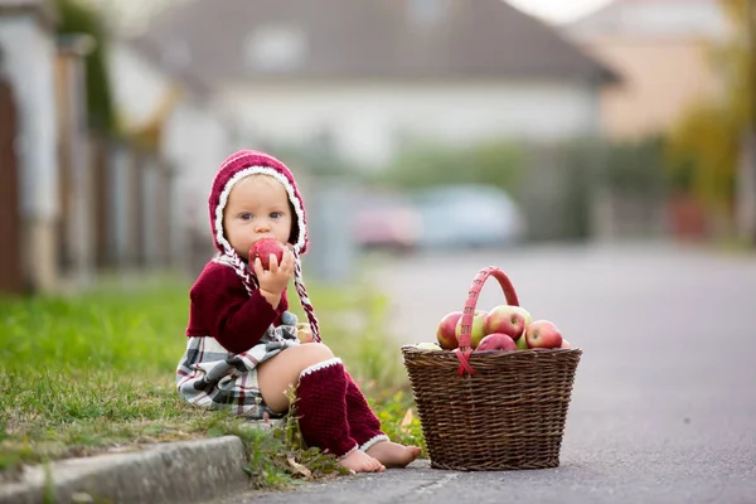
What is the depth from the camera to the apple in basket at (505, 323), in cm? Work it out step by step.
Edges: (485, 323), (526, 323)
Physical size across the view: about 14.7 cm
Size in pixels = 526 - 485 = 41 px
Focal length: about 2000 px
Distance from the camera = focal length * physical size / size in pixels = 2000 * 14.7 / 41 = 717.1 cm
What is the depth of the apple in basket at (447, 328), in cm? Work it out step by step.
Edges: (453, 311), (448, 350)
Physical size across the view: about 14.0 cm
Size in pixels = sqrt((453 - 448)^2 + (350 - 311)^2) = 39 px
Distance from the camera = focal length * physical size / size in pixels = 2000 * 14.0 / 39 = 717.9 cm
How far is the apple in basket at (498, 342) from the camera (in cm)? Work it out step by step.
Edges: (476, 347), (516, 347)
Physical size across the view: about 14.3 cm
Size in pixels = 516 - 476 = 40 px
Distance from the camera = focal length * physical size / size in pixels = 2000 * 14.3 / 40 = 715.0 cm
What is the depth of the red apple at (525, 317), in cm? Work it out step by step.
Edges: (509, 306), (524, 332)
Physical size across the view: about 11.0 cm
Size in pixels = sqrt((524 - 509)^2 + (332 - 306)^2) = 30 px
Distance from the camera = focal length * physical size / size in pixels = 2000 * 11.0 / 30 = 733.3 cm
